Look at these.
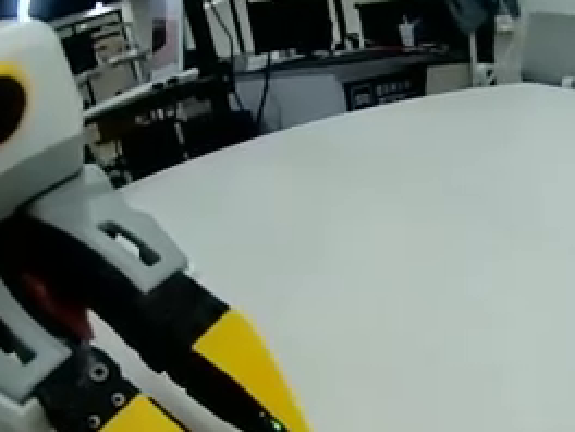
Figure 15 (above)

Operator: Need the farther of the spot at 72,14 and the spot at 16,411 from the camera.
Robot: The spot at 72,14.
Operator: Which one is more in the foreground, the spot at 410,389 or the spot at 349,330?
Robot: The spot at 410,389.
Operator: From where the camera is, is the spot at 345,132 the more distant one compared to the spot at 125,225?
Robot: Yes.
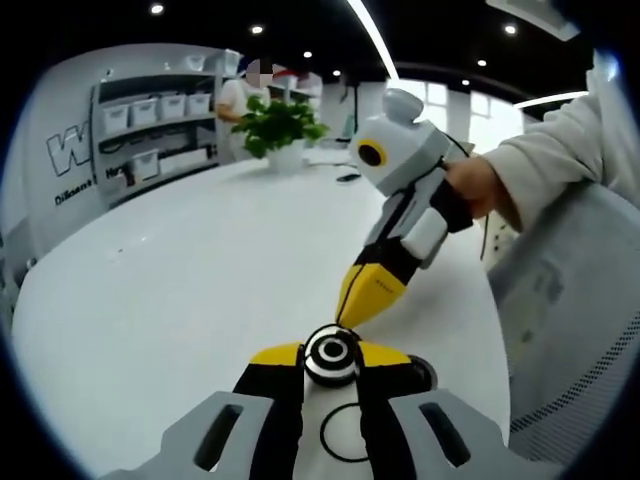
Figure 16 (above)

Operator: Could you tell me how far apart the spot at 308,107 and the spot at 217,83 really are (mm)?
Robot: ~1989 mm.
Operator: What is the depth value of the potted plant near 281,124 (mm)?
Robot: ~640 mm.
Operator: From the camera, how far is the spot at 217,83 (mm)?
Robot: ~1644 mm.
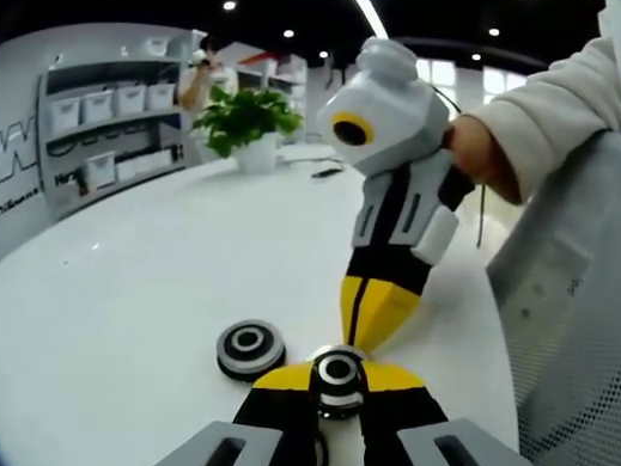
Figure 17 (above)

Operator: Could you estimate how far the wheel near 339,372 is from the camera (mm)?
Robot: ~113 mm.
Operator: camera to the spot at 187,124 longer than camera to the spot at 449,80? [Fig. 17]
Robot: No.
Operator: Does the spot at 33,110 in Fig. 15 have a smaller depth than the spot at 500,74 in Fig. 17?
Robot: Yes.
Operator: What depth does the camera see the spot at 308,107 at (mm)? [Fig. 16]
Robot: ~686 mm.
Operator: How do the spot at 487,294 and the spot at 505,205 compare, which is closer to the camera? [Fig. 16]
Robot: The spot at 505,205.
